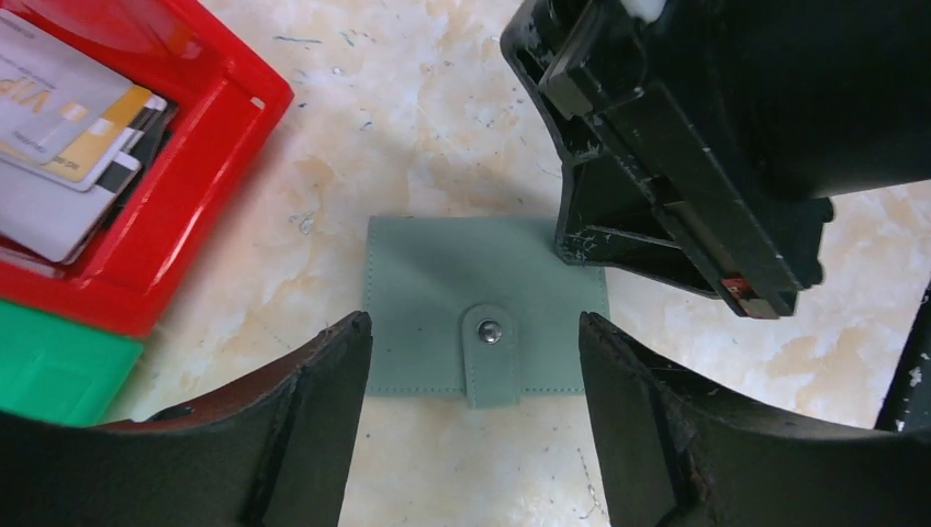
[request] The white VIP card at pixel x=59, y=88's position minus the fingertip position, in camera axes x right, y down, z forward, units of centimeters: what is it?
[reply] [-19.1, -10.0, 6.8]
